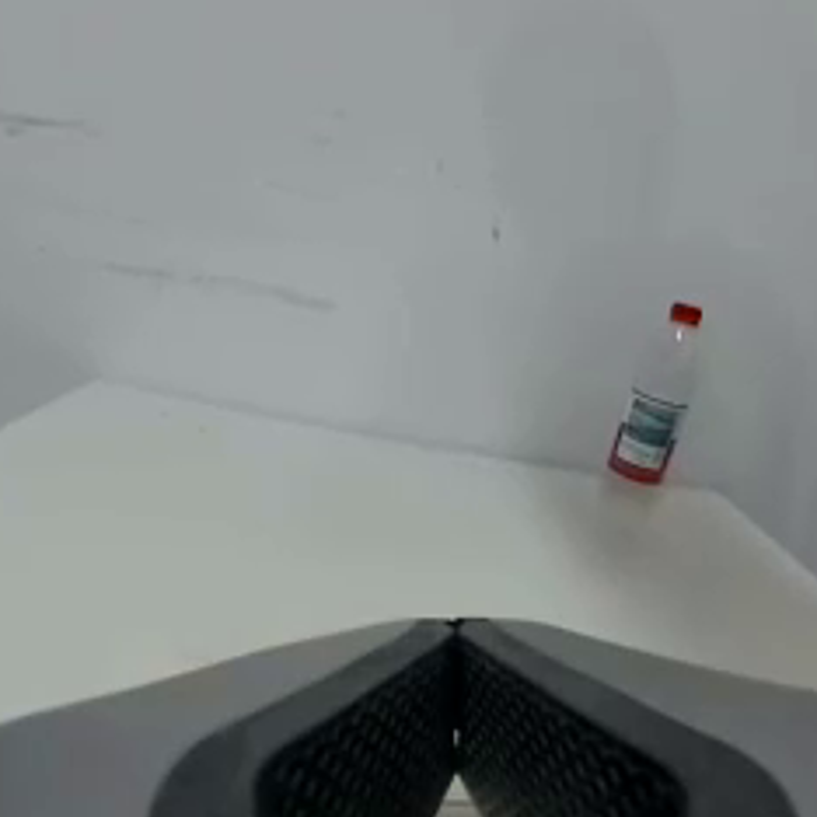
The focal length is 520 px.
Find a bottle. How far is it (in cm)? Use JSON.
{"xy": [647, 434], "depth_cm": 53.8}
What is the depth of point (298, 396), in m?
0.61
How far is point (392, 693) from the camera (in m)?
0.08
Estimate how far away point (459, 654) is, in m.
0.10
